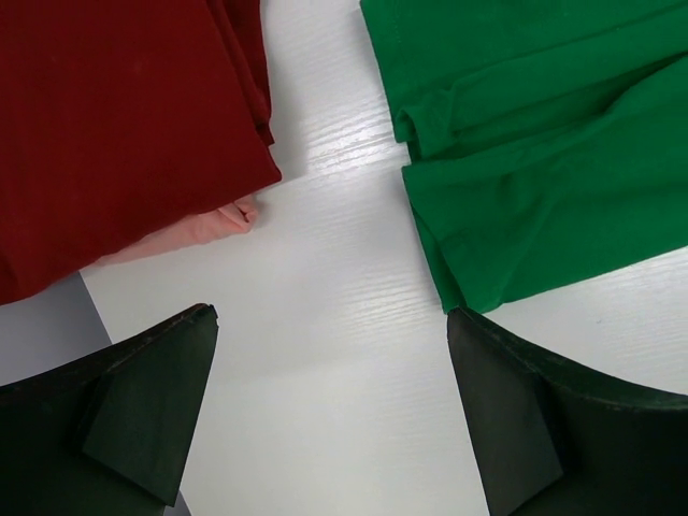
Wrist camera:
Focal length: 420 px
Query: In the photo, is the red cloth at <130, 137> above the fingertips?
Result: yes
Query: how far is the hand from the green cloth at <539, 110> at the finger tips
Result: 177 millimeters
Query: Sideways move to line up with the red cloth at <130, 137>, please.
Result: 110 millimeters to the left
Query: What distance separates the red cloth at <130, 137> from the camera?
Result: 225 millimeters
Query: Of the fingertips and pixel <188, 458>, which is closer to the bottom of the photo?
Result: pixel <188, 458>
